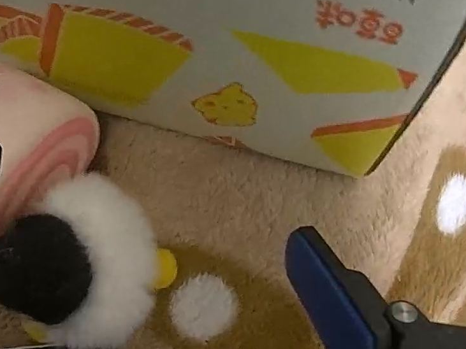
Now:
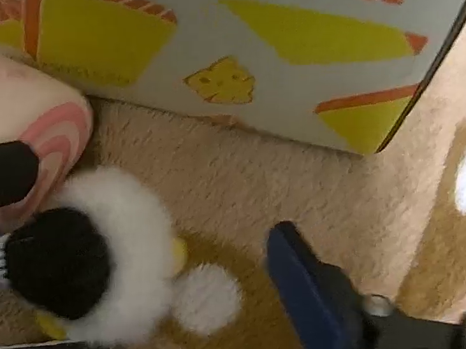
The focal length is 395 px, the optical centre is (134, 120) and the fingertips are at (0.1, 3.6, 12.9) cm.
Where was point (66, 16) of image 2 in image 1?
[85, 37]
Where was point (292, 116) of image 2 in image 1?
[290, 139]
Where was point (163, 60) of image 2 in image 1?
[174, 83]
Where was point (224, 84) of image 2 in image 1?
[229, 108]
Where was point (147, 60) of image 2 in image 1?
[159, 82]
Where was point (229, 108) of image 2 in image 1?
[232, 130]
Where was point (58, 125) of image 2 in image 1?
[69, 139]
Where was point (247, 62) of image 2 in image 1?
[252, 88]
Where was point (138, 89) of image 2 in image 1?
[146, 108]
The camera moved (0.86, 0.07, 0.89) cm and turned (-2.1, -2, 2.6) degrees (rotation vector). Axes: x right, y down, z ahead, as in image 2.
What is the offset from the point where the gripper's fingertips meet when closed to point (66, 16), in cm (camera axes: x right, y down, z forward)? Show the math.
Same point in image 1: (85, 37)
Lens distortion: small
With the camera's turn undone = (85, 37) rotated by (2.1, 2, -2.6) degrees = (95, 24)
Parallax in x = 95 - 66 = 29 px
Pixels from centre = 95 - 134 = -39 px
Depth = (focal length · move right - pixels from centre · move ahead) / parallax = (395 · 0.86 - (-39) · 0.89) / 29 = (339.7 - (-34.71)) / 29 = 374.41 / 29 = 12.9 cm
Right of the camera = (x - centre x) · depth / focal length = (66 - 134) · 12.9 / 395 = -2.2 cm
Down from the camera = (y - centre y) · depth / focal length = (16 - 120) · 12.9 / 395 = -3.4 cm
Offset = (right, down, depth) - fingertips = (-2.2, -3.4, 12.9) - (0.1, 3.6, 12.9) = (-2.3, -7.0, 0.0) cm
Would the fingertips close on that exact spot? no
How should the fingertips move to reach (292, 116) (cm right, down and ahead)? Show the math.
Same point in image 1: (290, 139)
Lens distortion: small
With the camera's turn undone = (290, 139) rotated by (2.1, 2, -2.6) degrees = (306, 117)
Parallax in x = 306 - 292 = 14 px
Pixels from centre = 306 - 134 = 172 px
Depth = (focal length · move right - pixels from centre · move ahead) / parallax = (395 · 0.86 - 172 · 0.89) / 14 = (339.7 - 153.08) / 14 = 186.62 / 14 = 13.3 cm
Right of the camera ≈ 5.7 cm
Down from the camera ≈ -0.2 cm
Offset = (right, down, depth) - fingertips = (5.7, -0.2, 13.3) - (0.1, 3.6, 12.9) = (5.6, -3.8, 0.4) cm
Would the fingertips close on that exact spot? no
